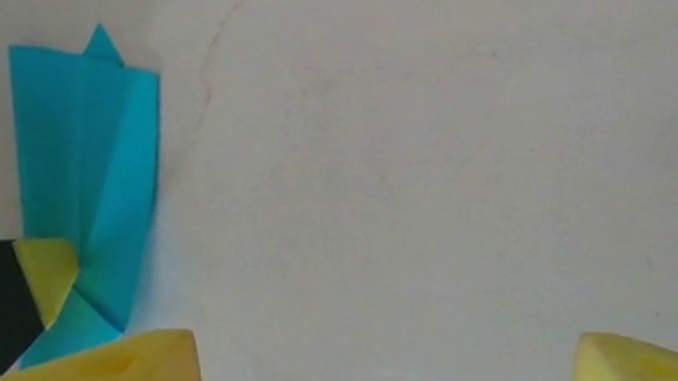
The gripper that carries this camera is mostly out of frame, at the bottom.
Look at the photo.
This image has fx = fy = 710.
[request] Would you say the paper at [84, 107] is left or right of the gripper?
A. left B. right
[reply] A. left
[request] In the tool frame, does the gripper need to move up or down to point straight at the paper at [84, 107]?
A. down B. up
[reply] A. down
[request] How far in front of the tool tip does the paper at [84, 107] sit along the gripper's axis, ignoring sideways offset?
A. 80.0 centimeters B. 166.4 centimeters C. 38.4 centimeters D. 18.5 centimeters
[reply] D. 18.5 centimeters
